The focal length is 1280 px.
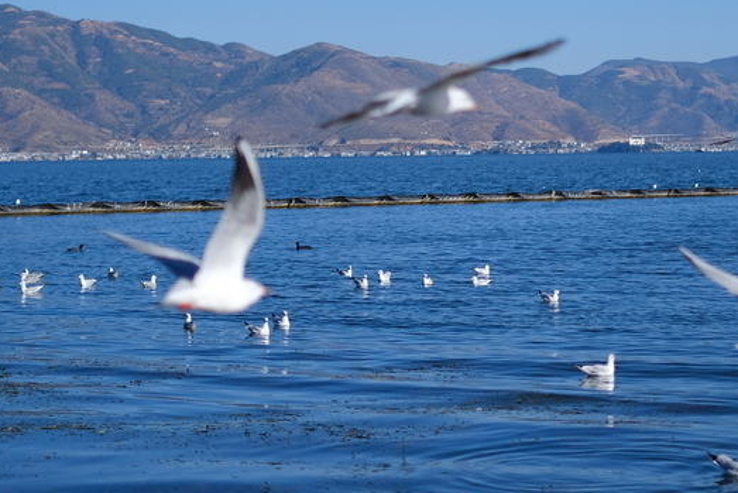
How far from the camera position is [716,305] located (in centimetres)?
3100

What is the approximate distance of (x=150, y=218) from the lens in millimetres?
77682

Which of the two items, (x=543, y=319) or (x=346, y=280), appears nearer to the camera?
(x=543, y=319)

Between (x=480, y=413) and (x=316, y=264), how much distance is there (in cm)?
2733

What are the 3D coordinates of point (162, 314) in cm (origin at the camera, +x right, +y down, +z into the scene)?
(-505, 167, 3199)

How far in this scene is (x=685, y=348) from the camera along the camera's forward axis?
2489 cm

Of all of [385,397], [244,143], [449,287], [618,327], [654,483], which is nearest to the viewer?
[244,143]

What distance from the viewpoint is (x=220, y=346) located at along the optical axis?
26542mm

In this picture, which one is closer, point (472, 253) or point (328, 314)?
point (328, 314)

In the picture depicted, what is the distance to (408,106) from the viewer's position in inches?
278

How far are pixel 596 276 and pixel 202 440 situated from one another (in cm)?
2437

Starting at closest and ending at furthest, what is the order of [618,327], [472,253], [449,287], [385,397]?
[385,397], [618,327], [449,287], [472,253]

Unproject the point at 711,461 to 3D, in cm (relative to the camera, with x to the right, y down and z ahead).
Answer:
(428, 268, 1572)

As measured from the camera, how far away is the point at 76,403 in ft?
65.8

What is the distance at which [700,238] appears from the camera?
56884 millimetres

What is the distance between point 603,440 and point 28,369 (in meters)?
11.2

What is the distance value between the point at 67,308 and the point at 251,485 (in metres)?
19.5

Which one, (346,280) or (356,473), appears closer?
(356,473)

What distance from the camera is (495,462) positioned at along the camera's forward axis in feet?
52.6

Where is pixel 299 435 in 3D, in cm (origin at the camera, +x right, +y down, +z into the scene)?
(-94, 260, 1769)

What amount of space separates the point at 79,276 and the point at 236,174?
33.1 metres

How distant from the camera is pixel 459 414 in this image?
18.8m

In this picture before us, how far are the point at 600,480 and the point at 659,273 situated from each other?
2583 cm
